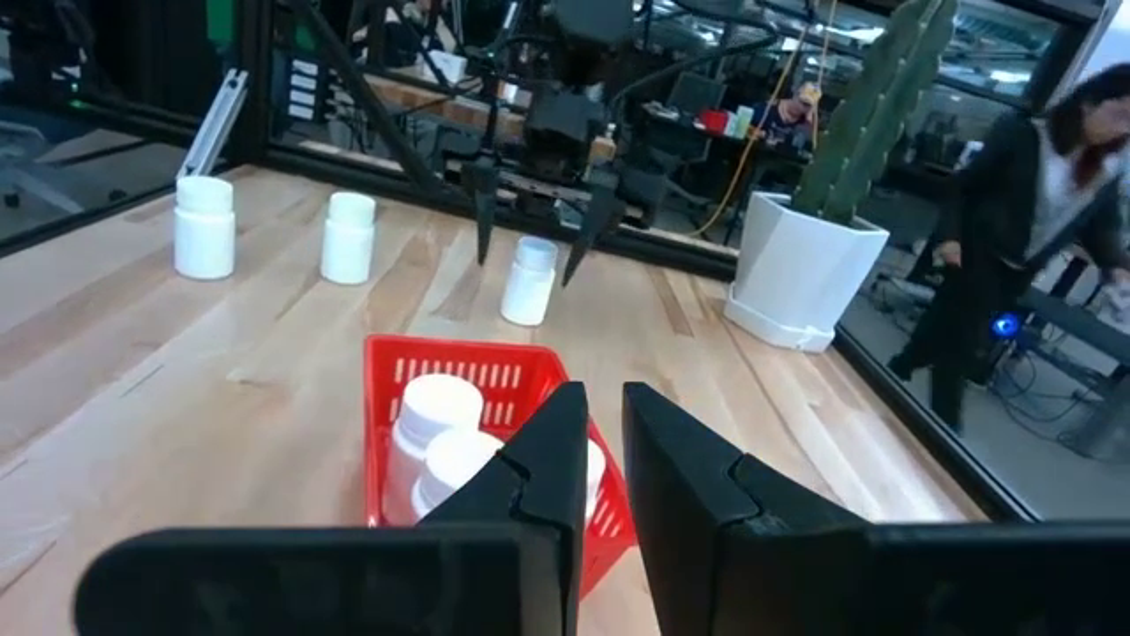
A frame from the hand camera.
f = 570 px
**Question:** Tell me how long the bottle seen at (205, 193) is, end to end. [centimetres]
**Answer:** The span of the bottle seen at (205, 193) along its longest direction is 7.9 cm.

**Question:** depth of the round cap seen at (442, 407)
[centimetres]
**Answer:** Relative to the camera, the round cap seen at (442, 407) sits at a depth of 25.6 cm.

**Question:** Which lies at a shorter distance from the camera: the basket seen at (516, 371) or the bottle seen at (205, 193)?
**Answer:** Between the basket seen at (516, 371) and the bottle seen at (205, 193), the one more in the foreground is the basket.

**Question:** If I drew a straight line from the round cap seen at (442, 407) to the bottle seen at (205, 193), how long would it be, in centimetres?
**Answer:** Taking depth into account, the round cap seen at (442, 407) and the bottle seen at (205, 193) are 30.0 cm apart.

